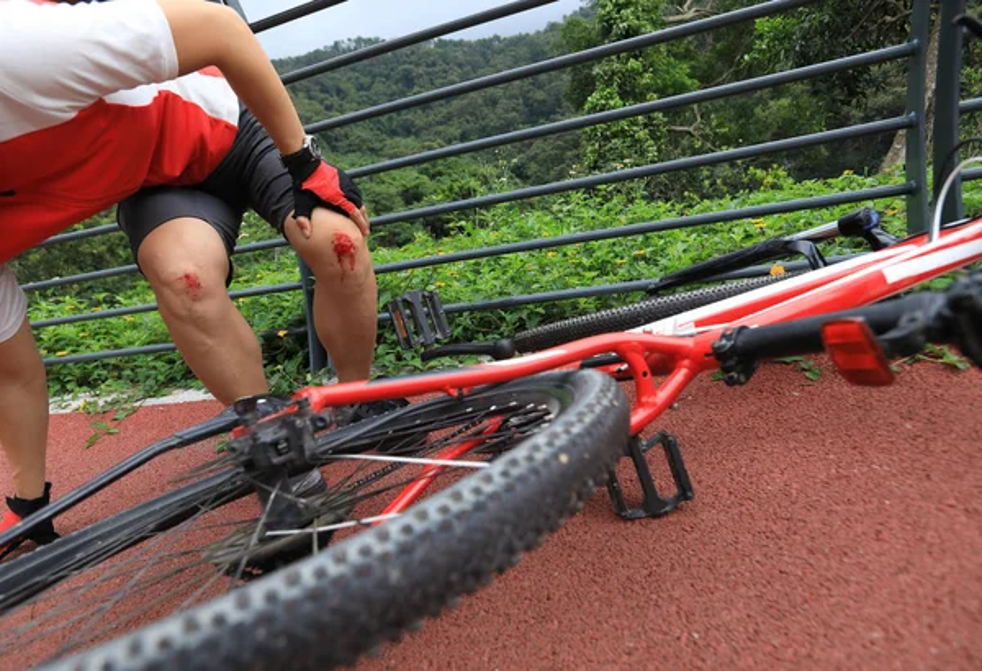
What depth does the camera see the black cycling shorts located at (220, 192) at (feet)? 6.0
Width across the black cycling shorts located at (220, 192), please. Use feet. 1.2
